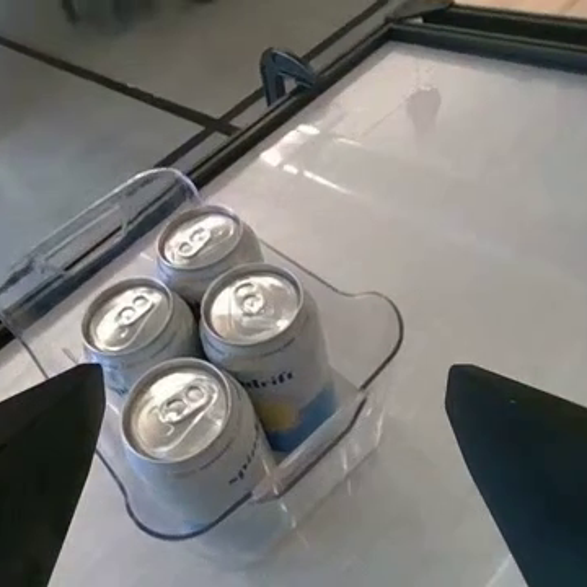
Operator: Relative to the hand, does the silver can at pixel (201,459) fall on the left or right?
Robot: For alignment with the silver can at pixel (201,459), the direction of travel is left.
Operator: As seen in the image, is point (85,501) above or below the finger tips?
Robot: In the image, point (85,501) is below the finger tips.
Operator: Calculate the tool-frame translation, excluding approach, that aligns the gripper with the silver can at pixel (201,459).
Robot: To center the silver can at pixel (201,459) on the tool axis, the gripper moves 0.026 meters to the left and 0.095 meters down.
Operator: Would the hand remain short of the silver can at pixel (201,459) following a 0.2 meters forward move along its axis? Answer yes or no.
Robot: No.
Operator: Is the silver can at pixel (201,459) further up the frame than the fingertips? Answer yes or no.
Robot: No.
